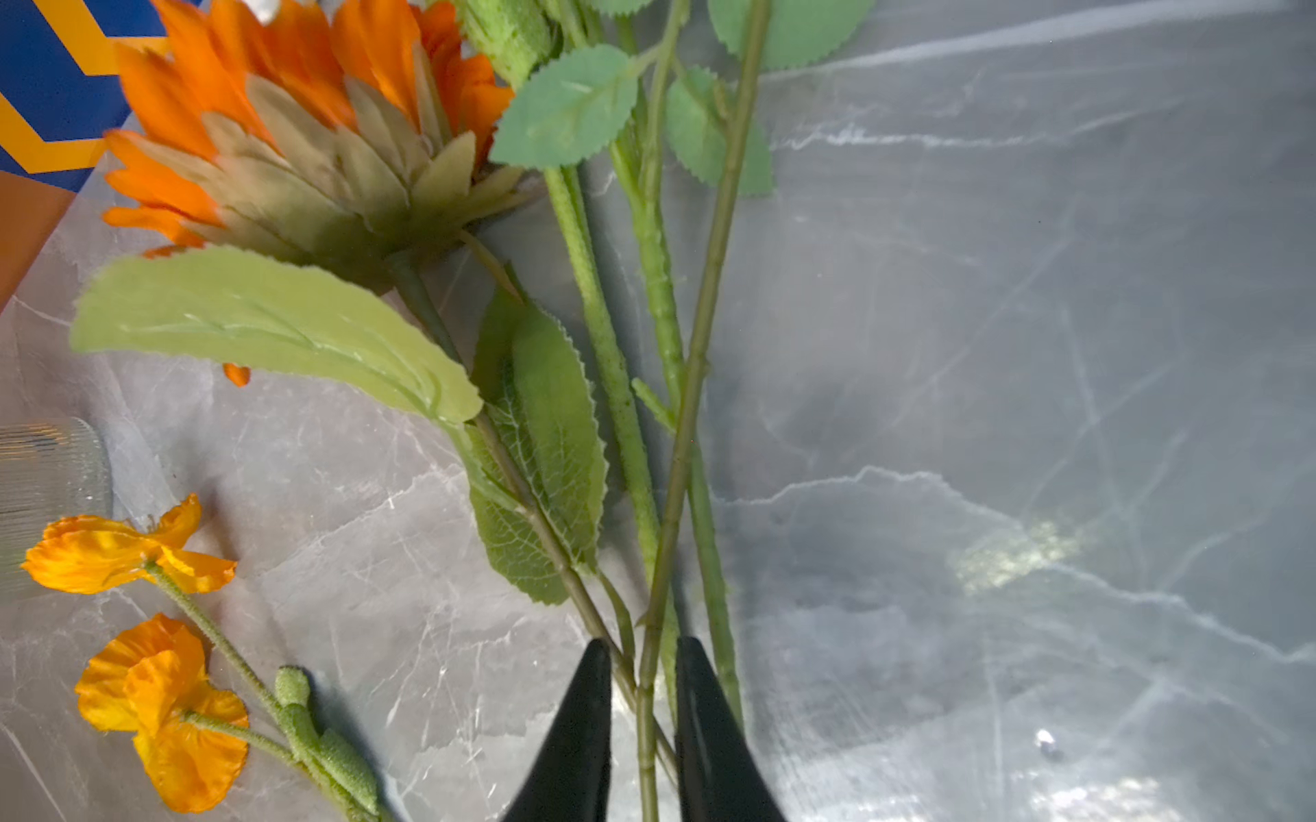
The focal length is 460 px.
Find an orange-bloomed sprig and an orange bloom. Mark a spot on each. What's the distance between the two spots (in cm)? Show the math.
Orange-bloomed sprig: at (312, 149), depth ~ 9.4 cm
Orange bloom: at (144, 680), depth ~ 17.5 cm
Offset across the image ~ 19.2 cm
Depth offset = 17.5 - 9.4 = 8.1 cm
Distance = sqrt(offset across the image**2 + depth offset**2) = sqrt(19.2**2 + 8.1**2) = 20.8 cm
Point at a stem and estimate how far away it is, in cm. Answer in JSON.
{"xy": [582, 601], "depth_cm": 11.6}
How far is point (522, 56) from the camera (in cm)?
11.4
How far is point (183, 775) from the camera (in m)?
0.19
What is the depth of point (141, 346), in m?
0.11
